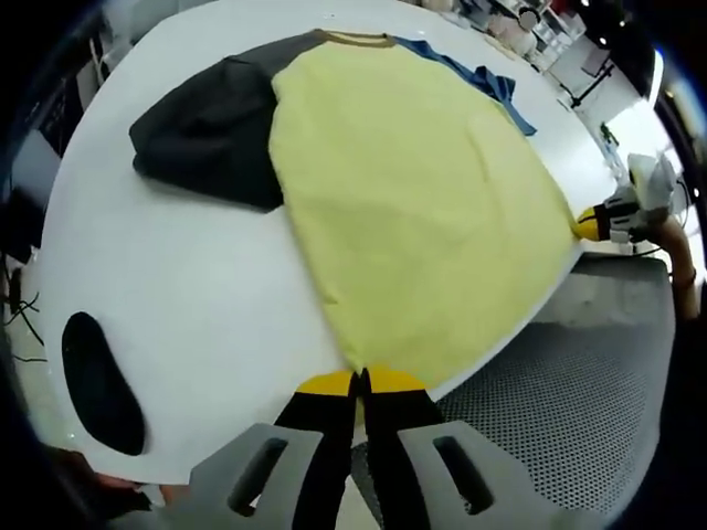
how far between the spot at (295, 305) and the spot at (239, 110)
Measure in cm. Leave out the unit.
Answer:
15.6
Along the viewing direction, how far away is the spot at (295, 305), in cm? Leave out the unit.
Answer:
12.4
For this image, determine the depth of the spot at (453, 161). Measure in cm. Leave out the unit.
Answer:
18.3
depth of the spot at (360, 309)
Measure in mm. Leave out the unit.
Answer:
127
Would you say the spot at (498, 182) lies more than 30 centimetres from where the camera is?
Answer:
no
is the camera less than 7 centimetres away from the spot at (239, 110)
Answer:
no
